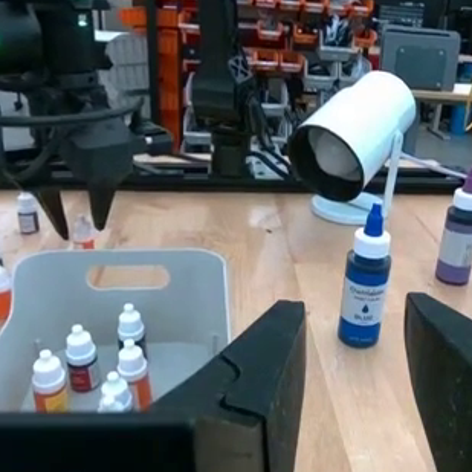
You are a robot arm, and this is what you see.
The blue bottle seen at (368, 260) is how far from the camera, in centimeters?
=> 35.5 centimeters
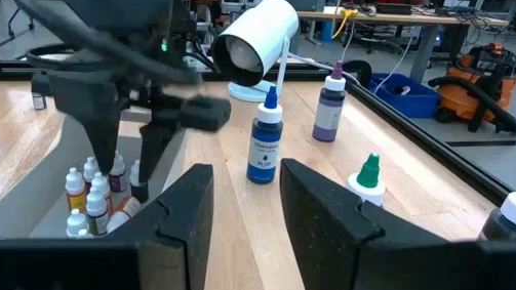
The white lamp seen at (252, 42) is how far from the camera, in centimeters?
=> 50.8 centimeters
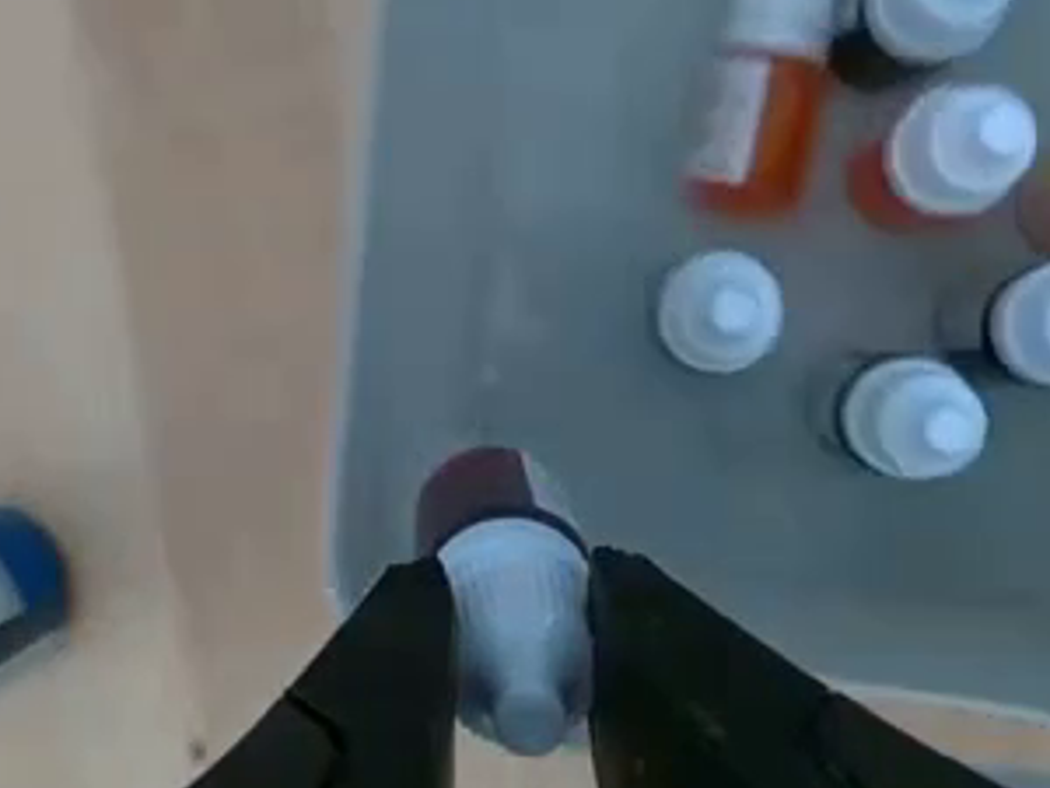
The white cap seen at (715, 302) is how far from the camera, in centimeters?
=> 19.3 centimeters
